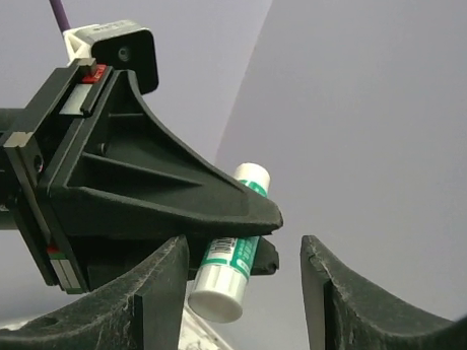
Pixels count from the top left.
please estimate depth for the glue stick at pixel (226, 266)
Measure in inches. Answer in JSON.
Answer: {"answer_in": 5.6}
